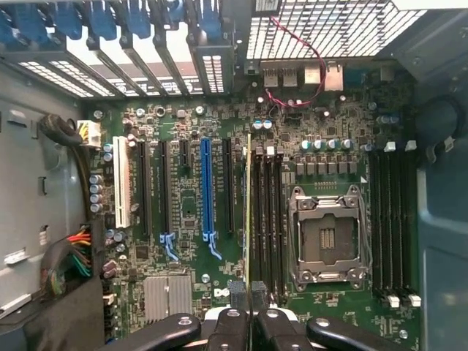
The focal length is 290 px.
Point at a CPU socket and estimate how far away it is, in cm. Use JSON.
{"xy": [325, 223], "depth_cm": 28.1}
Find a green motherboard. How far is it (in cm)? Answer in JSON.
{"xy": [164, 250], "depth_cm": 28.2}
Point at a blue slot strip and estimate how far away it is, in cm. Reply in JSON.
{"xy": [208, 234], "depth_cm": 27.2}
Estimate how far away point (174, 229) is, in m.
0.28
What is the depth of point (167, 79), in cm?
23.5
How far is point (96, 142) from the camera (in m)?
0.27
